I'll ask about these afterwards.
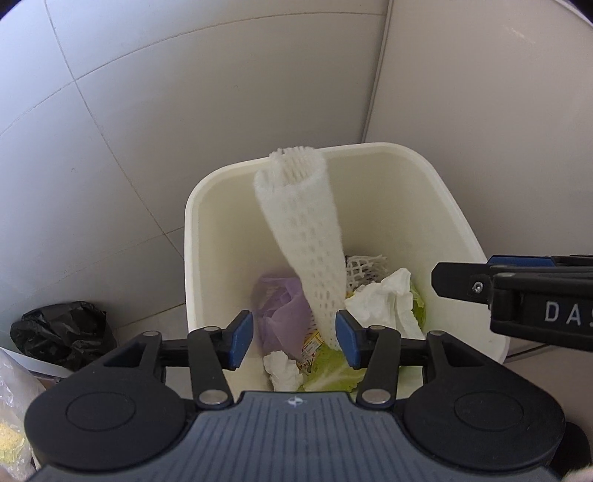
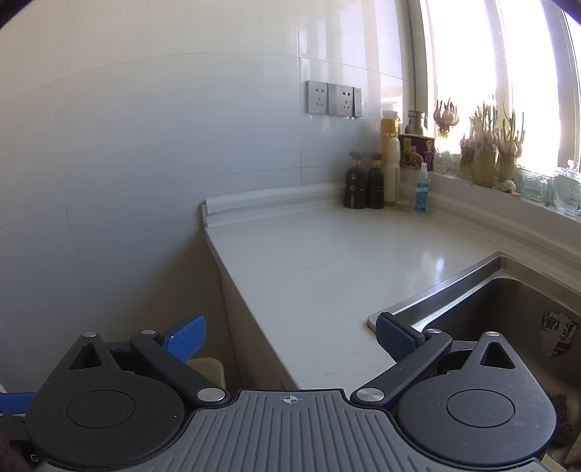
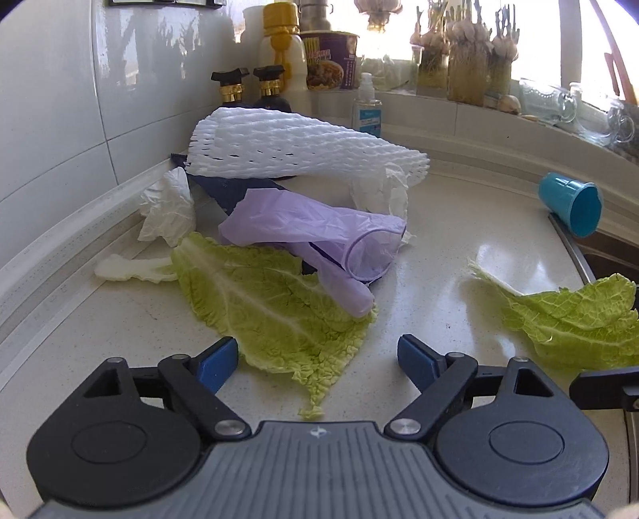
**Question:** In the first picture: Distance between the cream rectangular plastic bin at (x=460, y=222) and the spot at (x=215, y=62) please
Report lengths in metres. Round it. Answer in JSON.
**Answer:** {"estimate_m": 0.29}

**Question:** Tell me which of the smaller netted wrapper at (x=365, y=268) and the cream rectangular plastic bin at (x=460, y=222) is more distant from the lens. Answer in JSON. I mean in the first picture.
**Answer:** {"estimate": "smaller netted wrapper"}

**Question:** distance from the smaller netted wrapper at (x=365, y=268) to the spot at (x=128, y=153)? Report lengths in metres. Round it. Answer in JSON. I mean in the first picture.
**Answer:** {"estimate_m": 0.34}

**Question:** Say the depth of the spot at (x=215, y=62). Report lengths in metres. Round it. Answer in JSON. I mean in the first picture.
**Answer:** {"estimate_m": 0.24}

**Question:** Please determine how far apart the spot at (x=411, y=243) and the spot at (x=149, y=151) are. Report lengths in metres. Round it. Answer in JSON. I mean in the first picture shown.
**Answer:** {"estimate_m": 0.33}

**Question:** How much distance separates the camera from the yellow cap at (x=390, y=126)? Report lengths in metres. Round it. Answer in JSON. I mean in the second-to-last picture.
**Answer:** {"estimate_m": 0.65}

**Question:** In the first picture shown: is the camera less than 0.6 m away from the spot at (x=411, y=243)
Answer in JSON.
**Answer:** {"estimate": true}

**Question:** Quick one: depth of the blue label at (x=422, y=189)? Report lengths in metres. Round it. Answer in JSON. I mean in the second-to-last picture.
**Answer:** {"estimate_m": 0.63}

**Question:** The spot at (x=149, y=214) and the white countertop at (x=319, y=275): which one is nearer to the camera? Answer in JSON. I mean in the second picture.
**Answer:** {"estimate": "white countertop at (x=319, y=275)"}

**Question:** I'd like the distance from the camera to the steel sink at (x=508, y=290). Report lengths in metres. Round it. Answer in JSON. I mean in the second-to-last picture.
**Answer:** {"estimate_m": 0.38}

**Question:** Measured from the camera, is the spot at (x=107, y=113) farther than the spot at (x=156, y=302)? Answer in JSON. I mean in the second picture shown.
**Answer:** {"estimate": false}

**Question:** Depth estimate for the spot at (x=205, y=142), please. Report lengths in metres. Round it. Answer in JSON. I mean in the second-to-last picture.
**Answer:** {"estimate_m": 0.54}

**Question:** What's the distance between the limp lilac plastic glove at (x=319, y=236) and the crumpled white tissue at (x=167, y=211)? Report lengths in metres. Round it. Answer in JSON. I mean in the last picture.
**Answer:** {"estimate_m": 0.16}

